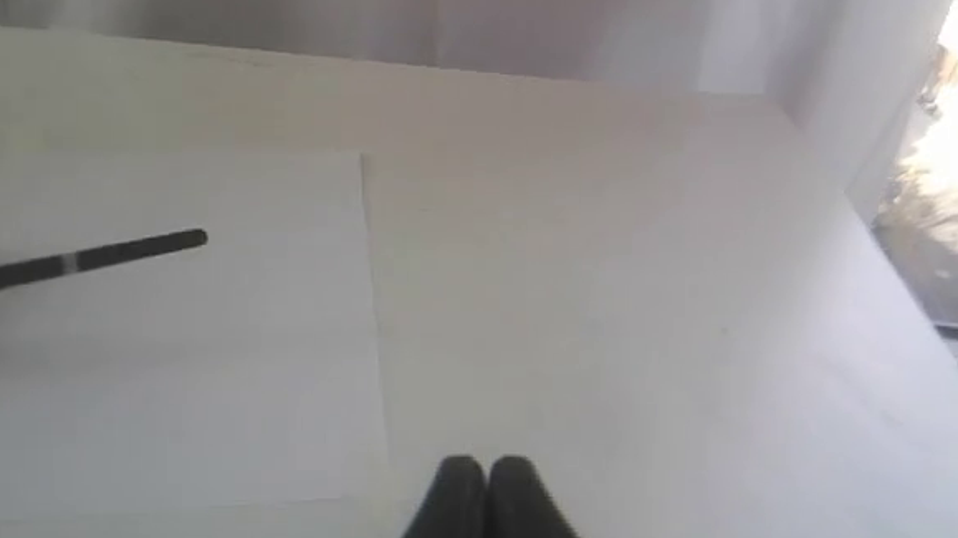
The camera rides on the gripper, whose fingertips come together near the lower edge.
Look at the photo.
Input: How far forward must the end effector still travel before its fingertips draw level with the paper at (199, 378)?
Output: ~231 mm
Input: Tell me the sideways offset of the paper relative to the end effector.
Output: 120 mm to the left
